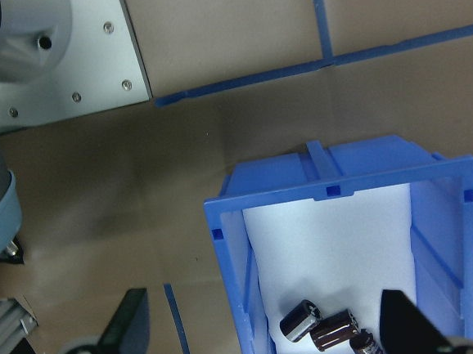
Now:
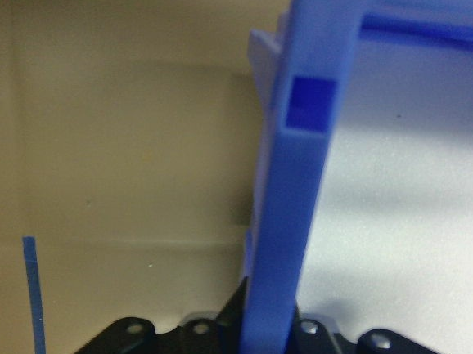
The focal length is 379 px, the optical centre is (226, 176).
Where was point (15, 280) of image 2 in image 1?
[164, 311]
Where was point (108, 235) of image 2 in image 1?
[213, 276]
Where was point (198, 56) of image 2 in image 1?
[243, 164]
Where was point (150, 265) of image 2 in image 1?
hidden
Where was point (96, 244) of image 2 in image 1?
[207, 283]
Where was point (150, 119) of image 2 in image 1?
hidden
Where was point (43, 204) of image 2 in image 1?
[172, 265]
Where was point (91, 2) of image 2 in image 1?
[176, 149]
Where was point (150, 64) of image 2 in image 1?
[217, 175]
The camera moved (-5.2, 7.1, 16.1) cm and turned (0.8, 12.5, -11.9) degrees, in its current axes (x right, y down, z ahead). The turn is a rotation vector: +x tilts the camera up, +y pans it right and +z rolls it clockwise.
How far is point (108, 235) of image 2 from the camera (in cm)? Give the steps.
Match in image 1: (213, 276)
Lens distortion: small
With the camera's turn undone = (213, 276) rotated by (-0.8, -12.5, 11.9) degrees = (106, 272)
Shift in y = 272 - 235 = 37 px
Pixels from centre = 272 - 176 = 96 px
Depth = (focal length × move down - pixels from centre × move ahead) / shift = (379 × 7.1 - 96 × 16.1) / 37 = (2690.9 - 1545.6) / 37 = 1145.3 / 37 = 31.0 cm
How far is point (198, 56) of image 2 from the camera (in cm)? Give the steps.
Match in image 1: (243, 164)
Lens distortion: small
With the camera's turn undone = (243, 164) rotated by (-0.8, -12.5, 11.9) degrees = (162, 164)
Shift in y = 164 - 56 = 108 px
Pixels from centre = 164 - 176 = -12 px
Depth = (focal length × move down - pixels from centre × move ahead) / shift = (379 × 7.1 - (-12) × 16.1) / 108 = (2690.9 - (-193.2)) / 108 = 2884.1 / 108 = 26.7 cm
